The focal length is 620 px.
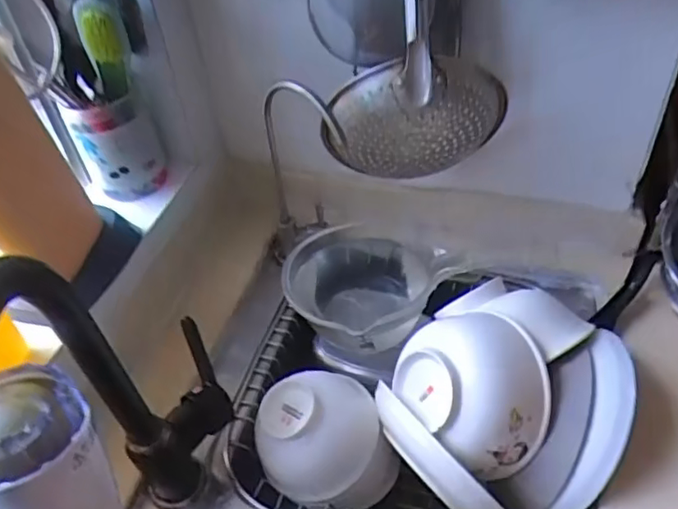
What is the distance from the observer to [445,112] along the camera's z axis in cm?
55.9

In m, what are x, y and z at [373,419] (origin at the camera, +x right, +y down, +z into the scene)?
(0.033, 0.156, 0.581)

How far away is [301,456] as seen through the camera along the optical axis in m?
0.55

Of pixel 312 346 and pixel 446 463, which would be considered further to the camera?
pixel 312 346

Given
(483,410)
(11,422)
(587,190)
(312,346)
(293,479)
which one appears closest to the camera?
(11,422)

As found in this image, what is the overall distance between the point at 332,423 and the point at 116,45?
1.333ft

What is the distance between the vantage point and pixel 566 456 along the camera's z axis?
1.658 feet

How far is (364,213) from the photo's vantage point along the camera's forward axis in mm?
790

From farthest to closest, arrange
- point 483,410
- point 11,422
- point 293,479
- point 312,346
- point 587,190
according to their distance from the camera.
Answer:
point 587,190
point 312,346
point 293,479
point 483,410
point 11,422

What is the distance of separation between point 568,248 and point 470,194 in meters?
0.13

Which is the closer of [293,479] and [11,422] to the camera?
[11,422]

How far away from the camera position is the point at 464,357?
50.3cm

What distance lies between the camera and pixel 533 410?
500mm

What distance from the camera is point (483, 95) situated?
1.886 feet

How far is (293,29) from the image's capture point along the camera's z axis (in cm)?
59.2

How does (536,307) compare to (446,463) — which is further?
(536,307)

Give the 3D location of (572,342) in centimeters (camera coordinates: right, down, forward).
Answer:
(21.8, 8.2, 57.5)

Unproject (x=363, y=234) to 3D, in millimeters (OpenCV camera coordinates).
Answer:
(29, -24, 728)

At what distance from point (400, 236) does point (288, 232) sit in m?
0.13

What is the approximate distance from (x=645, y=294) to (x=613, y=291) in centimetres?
3.4

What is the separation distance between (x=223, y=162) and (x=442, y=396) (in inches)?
16.10

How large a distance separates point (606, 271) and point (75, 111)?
1.972 feet

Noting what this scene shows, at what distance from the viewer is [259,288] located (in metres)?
0.72
